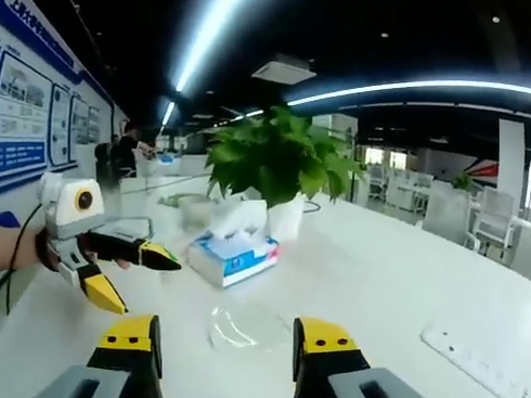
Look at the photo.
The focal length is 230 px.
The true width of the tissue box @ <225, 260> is 8.0 cm.
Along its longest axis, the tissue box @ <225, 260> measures 15.9 cm.
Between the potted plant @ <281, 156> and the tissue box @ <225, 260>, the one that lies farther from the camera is the potted plant.
